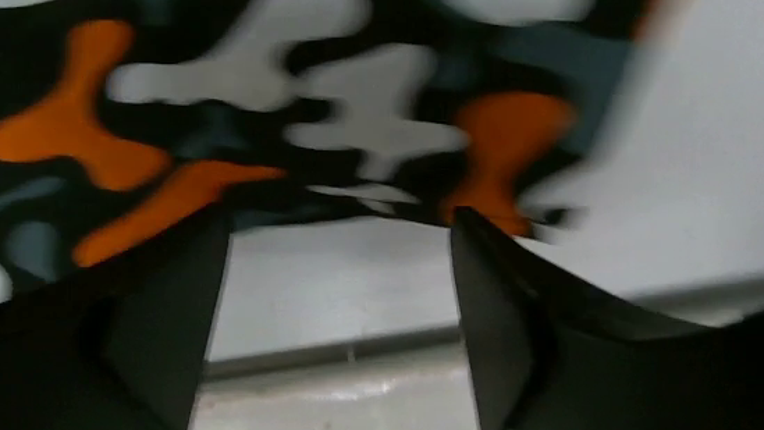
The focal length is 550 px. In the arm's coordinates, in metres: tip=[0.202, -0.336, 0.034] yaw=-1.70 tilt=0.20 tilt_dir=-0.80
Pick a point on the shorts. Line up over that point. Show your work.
Shorts: at (272, 53)
Spot straight below the gripper: (330, 158)
Gap right in the image ≈ -0.014 m
Gap up in the image ≈ 0.039 m
Image right, in the arm's axes = (cos(yaw), sin(yaw)) = (cos(-1.70), sin(-1.70)) = (-0.129, -0.992)
Image up, in the arm's axes = (-sin(yaw), cos(yaw)) = (0.992, -0.129)
Move = gap right · image right + gap up · image up = -0.014 · (-0.129, -0.992) + 0.039 · (0.992, -0.129) = (0.040, 0.009) m
New position = tip + move = (0.202, -0.336) + (0.040, 0.009) = (0.242, -0.327) m
Distance to move = √(0.040² + 0.009²) = 0.041 m
Already lined up (within 0.02 m)? 0.041 ≥ 0.02, so no
